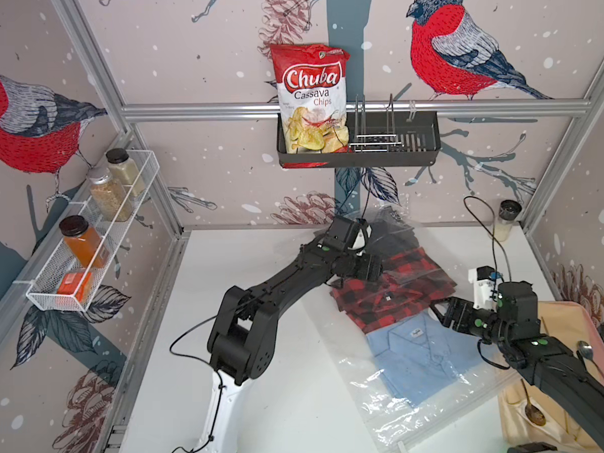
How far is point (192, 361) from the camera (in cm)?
57.6
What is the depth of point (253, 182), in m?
1.159
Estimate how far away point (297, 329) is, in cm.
98.3
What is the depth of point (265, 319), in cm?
55.7
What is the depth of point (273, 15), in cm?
82.2
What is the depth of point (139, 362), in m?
0.957
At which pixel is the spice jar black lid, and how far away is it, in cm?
(116, 155), 81.7 cm
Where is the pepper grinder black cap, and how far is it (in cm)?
(509, 210), 111.6 cm
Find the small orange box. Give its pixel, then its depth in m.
(71, 284), 0.684 m
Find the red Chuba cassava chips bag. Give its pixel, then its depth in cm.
(311, 80), 83.1 cm
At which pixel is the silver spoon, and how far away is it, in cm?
(586, 349), 93.1 cm
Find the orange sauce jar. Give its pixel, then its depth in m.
(81, 238), 0.672 m
